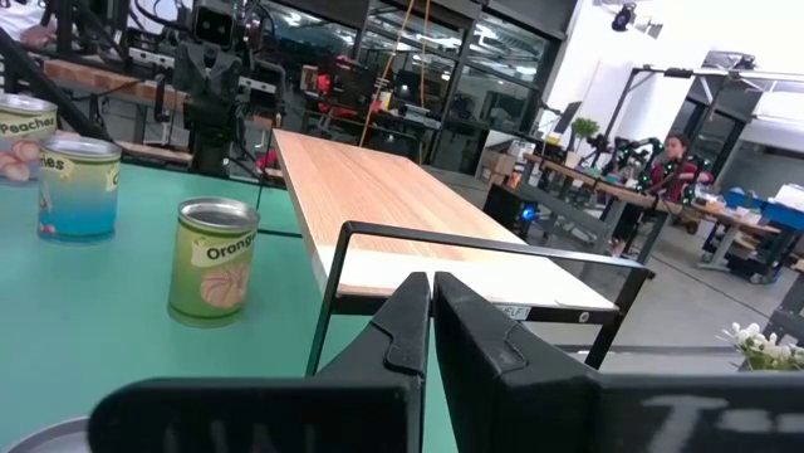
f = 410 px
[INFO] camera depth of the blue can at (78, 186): 15.6 inches
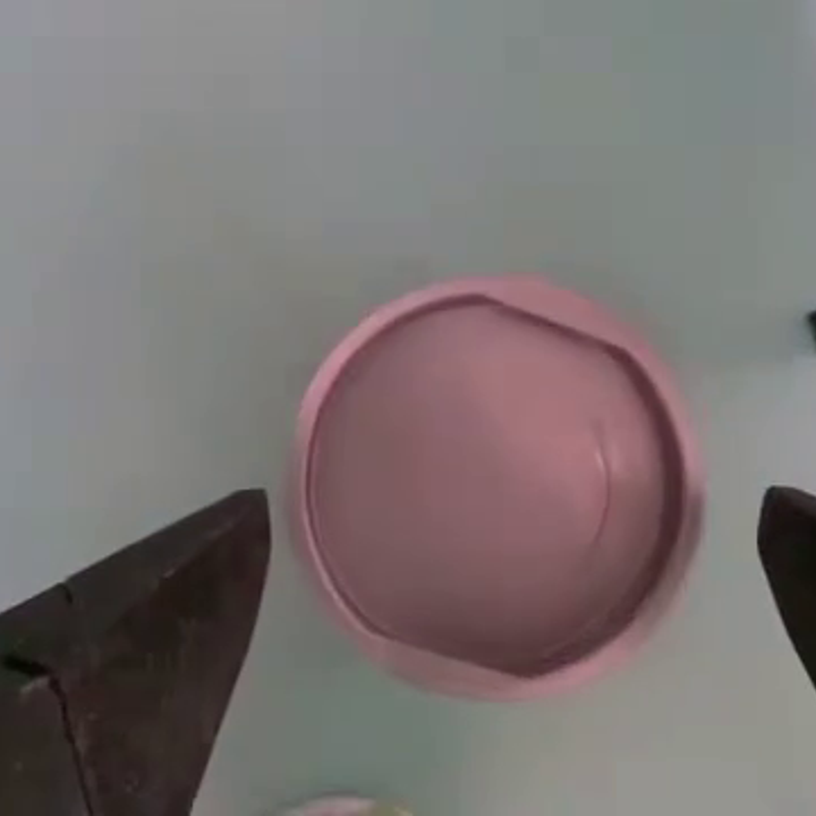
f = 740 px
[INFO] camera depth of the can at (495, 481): 4.6 inches
